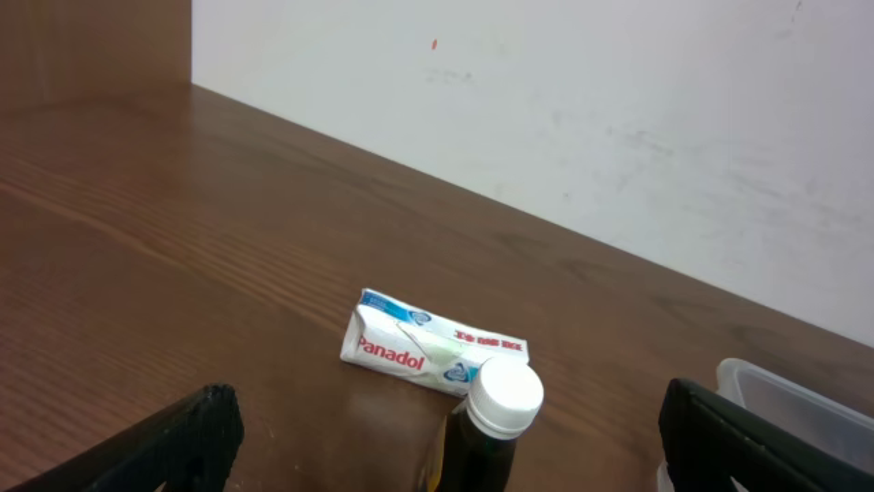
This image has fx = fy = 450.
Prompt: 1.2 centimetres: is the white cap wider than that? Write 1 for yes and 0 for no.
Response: 1

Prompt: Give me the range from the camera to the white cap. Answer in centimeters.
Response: Its depth is about 18.3 centimetres.

